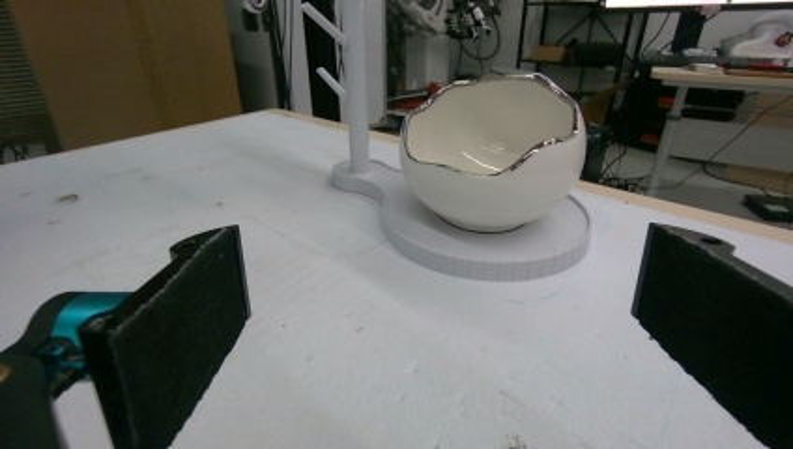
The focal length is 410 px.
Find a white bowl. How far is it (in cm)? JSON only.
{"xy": [494, 135], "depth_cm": 34.4}
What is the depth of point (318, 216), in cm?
35.9
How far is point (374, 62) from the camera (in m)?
2.486
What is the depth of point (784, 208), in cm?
163.2
